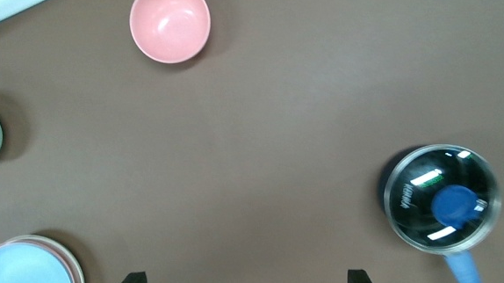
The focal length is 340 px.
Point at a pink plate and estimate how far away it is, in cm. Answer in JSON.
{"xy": [169, 15], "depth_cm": 60.5}
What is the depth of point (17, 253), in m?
0.622
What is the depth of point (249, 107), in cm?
61.3
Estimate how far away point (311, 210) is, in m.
0.620
